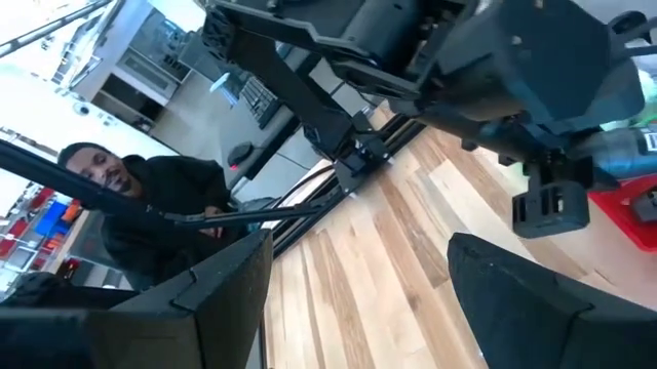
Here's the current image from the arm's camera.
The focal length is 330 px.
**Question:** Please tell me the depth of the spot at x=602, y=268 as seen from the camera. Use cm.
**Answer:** ~34.8cm

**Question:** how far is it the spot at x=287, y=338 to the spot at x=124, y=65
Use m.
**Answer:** ~4.748m

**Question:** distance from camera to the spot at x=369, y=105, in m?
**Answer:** ~0.826m

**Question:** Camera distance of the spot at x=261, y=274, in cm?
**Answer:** ~9.4cm

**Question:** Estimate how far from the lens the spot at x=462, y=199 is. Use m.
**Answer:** ~0.510m

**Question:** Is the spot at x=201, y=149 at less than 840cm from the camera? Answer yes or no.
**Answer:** yes

